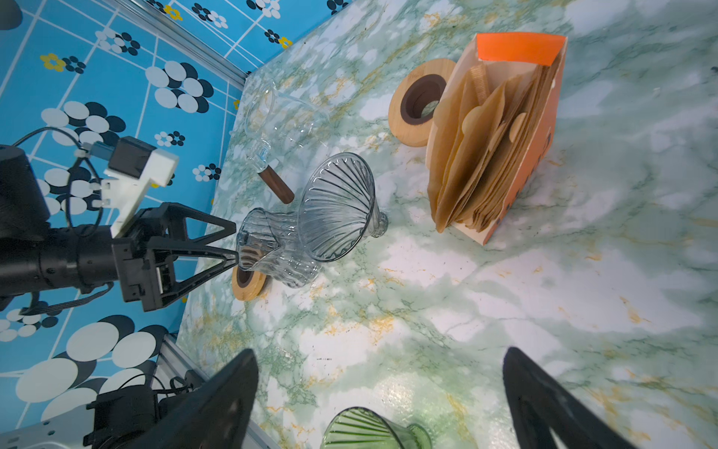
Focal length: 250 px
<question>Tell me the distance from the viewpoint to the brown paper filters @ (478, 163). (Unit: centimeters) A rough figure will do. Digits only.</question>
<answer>19</answer>
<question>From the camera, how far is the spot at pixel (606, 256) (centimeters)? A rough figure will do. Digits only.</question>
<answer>19</answer>
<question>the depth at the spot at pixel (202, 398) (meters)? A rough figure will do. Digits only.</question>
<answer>0.07</answer>
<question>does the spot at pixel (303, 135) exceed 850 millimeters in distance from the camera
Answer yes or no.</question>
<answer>No</answer>
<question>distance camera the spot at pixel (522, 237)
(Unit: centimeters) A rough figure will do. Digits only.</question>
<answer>22</answer>
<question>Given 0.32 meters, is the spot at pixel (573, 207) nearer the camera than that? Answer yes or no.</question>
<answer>Yes</answer>
